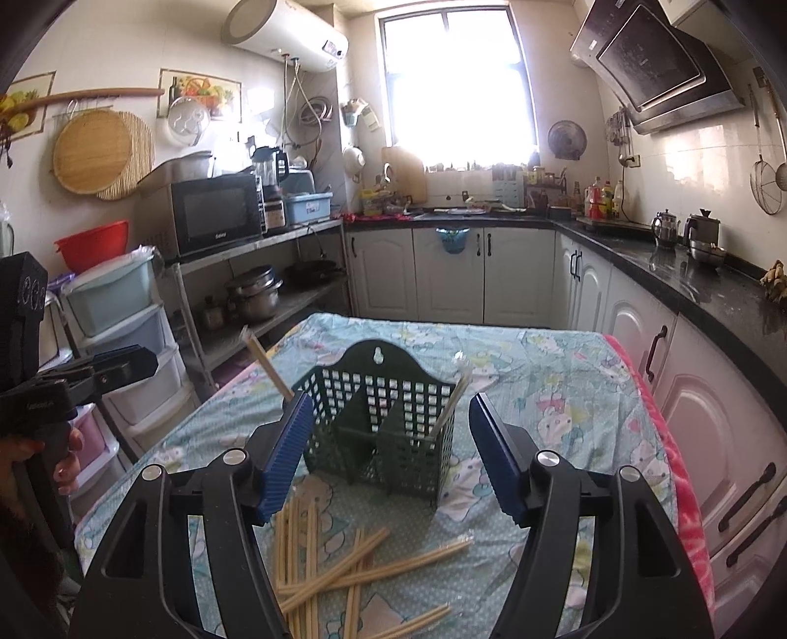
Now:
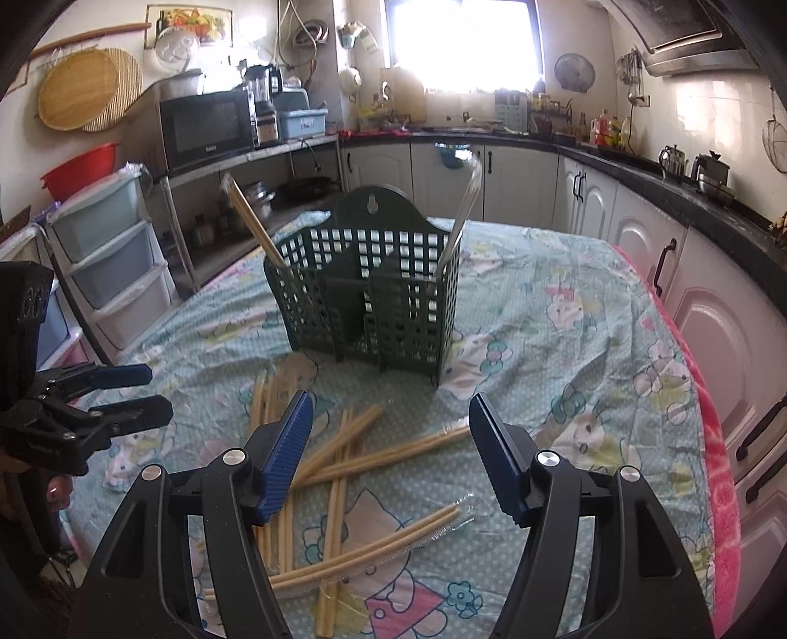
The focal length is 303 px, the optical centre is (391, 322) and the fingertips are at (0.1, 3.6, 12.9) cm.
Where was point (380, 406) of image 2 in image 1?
[387, 528]
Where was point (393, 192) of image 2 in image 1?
[396, 347]
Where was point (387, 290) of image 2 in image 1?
[393, 442]
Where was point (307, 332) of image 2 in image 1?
[322, 460]
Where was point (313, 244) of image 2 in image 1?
[325, 382]
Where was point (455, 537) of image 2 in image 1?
[447, 627]
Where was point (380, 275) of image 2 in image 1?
[387, 432]
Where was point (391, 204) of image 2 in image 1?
[395, 356]
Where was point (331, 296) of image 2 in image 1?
[343, 438]
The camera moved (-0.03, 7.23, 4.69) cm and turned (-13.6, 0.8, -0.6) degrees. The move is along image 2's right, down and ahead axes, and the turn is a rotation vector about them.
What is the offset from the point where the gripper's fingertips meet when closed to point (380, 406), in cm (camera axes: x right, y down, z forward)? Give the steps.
Match in image 1: (387, 528)
Lens distortion: too large to triangulate
Estimated depth ≈ 25.8 cm
Right of the camera ≈ -0.9 cm
Down from the camera ≈ 7.3 cm
Offset = (right, down, depth) - fingertips = (-0.9, 7.3, 25.8) - (0.1, 3.6, 12.9) = (-1.0, 3.7, 12.9) cm
Between the fingers? no
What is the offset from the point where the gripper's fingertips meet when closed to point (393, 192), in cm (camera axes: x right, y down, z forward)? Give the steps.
Match in image 1: (396, 347)
Lens distortion: too large to triangulate
Estimated depth ≈ 26.1 cm
Right of the camera ≈ 0.2 cm
Down from the camera ≈ -12.0 cm
Offset = (right, down, depth) - fingertips = (0.2, -12.0, 26.1) - (0.1, 3.6, 12.9) = (0.1, -15.6, 13.2) cm
Between the fingers? no
